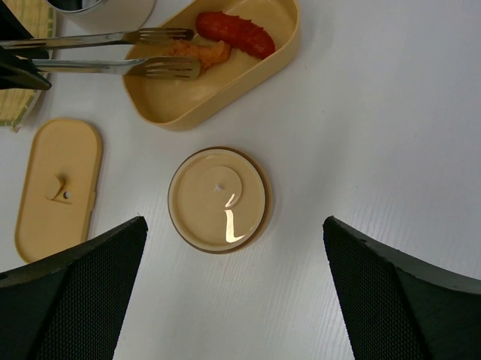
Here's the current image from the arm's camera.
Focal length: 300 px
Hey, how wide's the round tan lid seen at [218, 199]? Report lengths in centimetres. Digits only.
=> 10.7
